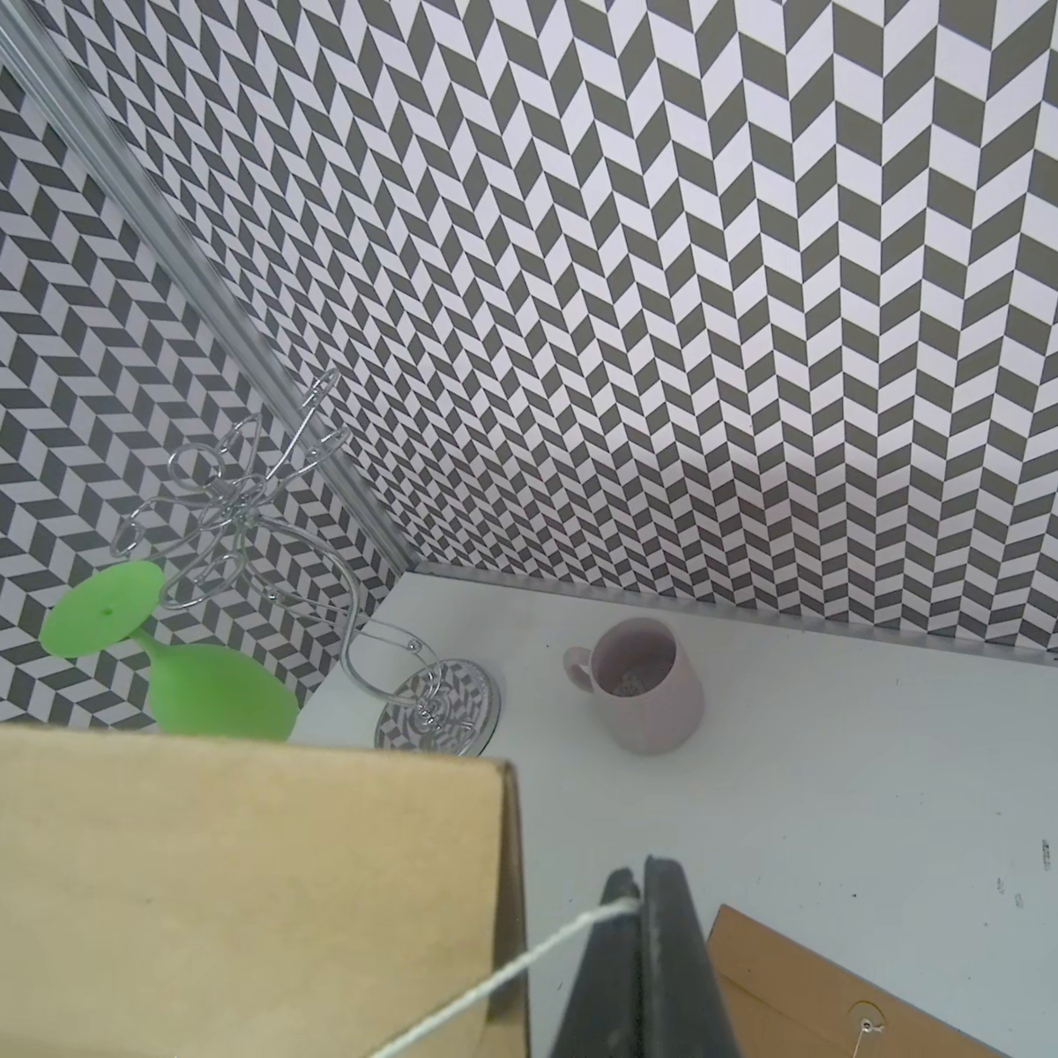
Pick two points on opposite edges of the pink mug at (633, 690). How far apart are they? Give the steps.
Physical span ≈ 9.2 cm
Edges: (599, 711), (687, 659)
Span in pixels = √((687 − 599)² + (711 − 659)²) = 102 px
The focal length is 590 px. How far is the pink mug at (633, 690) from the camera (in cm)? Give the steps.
Depth = focal length × physical span / span in pixels = 590 × 9.2 / 102 = 53.2 cm
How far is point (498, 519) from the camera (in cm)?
74.9
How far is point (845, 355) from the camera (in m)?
0.425
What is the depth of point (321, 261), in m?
0.576
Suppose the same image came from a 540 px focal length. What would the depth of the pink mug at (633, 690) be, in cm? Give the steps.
Depth = focal length × physical span / span in pixels = 540 × 9.2 / 102 = 48.7 cm
